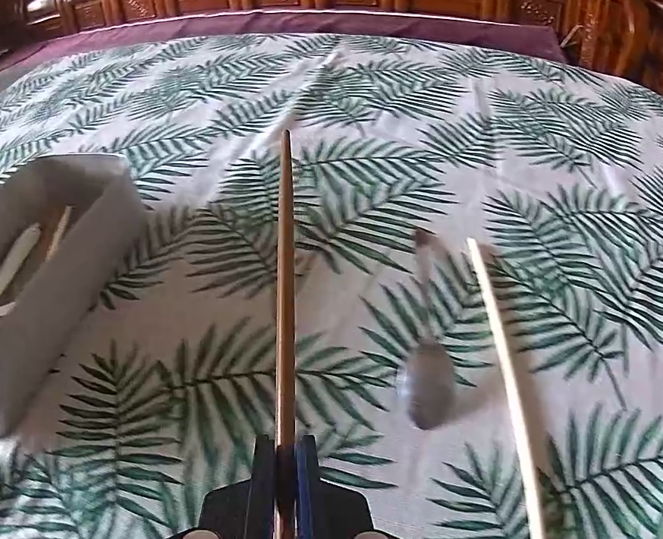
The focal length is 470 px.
From where this photo was taken, how far away is the leaf cloth seen at (553,295) (millimeters)? Roughly is fine. Tell me briefly.
Answer: Close to 275 mm.
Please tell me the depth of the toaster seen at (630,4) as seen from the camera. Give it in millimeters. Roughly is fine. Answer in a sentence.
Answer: I'd need a view that shows the toaster, and this one doesn't.
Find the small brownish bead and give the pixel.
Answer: I don't see any small brownish bead in this image.
